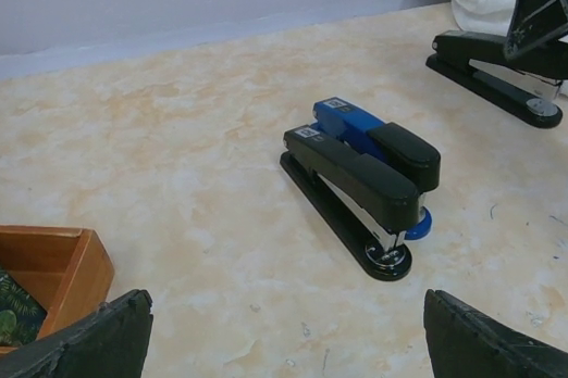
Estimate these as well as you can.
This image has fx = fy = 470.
(1) how far r the fingers from the black stapler at (363, 197)
a) 12.4 cm
b) 18.1 cm
c) 38.8 cm
d) 26.5 cm
Solution: b
(2) how far r the fingers from the blue stapler at (382, 140)
a) 42.0 cm
b) 22.3 cm
c) 79.0 cm
d) 11.9 cm
Solution: b
